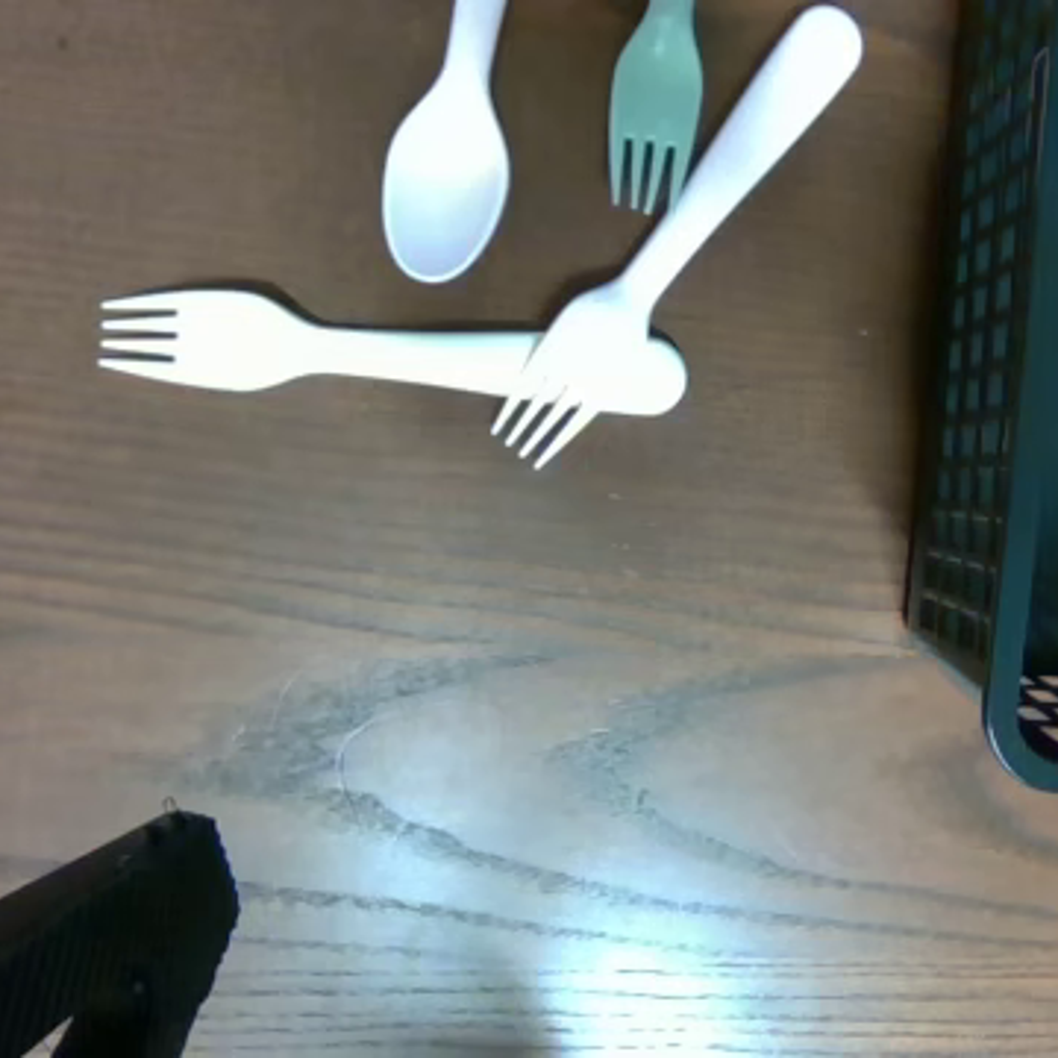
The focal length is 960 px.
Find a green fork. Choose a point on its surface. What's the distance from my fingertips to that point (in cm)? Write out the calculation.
Where the fingertips would meet: pixel (652, 868), depth: about 9.5 cm
Green fork: pixel (659, 69), depth: about 26.8 cm
Ahead = object depth - fingertip depth = 26.8 - 9.5 = 17.3 cm
Right of the fingertips: about 0.0 cm
Down from the fingertips: about -16.4 cm
Distance = sqrt(ahead^2 + right^2 + down^2) = sqrt(17.3^2 + 0.0^2 + (-16.4)^2) = 23.8 cm
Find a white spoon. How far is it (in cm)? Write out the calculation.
Location: (451, 163)
Edges: (392, 141), (504, 141)
Size in pixels = 504 - 392 = 112 px
Actual size: about 3.0 cm
Depth = focal length * actual size / size in pixels = 960 * 3.0 / 112 = 25.7 cm
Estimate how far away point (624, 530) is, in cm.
28.3
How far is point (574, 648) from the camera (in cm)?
28.3
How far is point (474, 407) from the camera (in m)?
0.274
